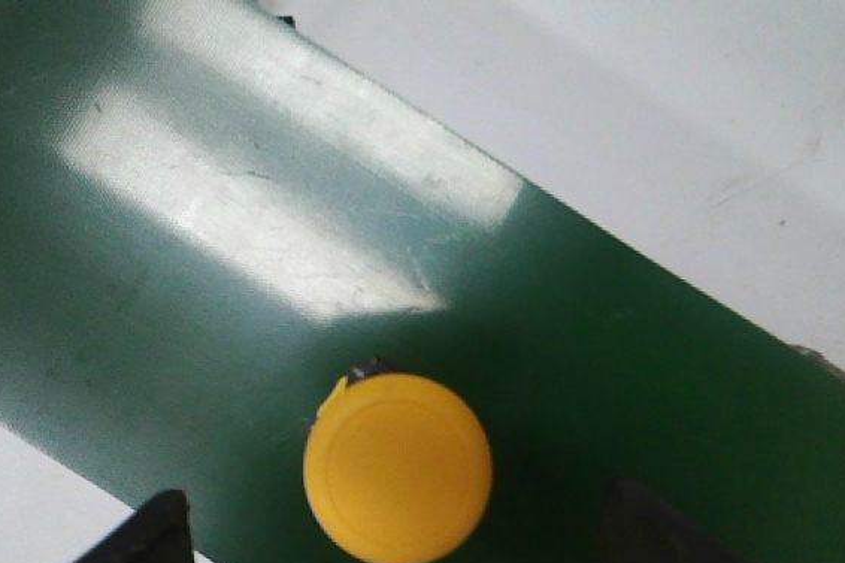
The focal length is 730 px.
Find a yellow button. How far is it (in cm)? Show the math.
Location: (399, 471)
Edge pixels: (305, 470), (490, 470)
Span in the image = 490 - 305 = 185 px
Real span ~ 3.8 cm
Depth = focal length * real span / span in the image = 730 * 3.8 / 185 = 15.0 cm
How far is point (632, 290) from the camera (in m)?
0.223
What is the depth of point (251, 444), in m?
0.224
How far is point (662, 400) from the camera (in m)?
0.223
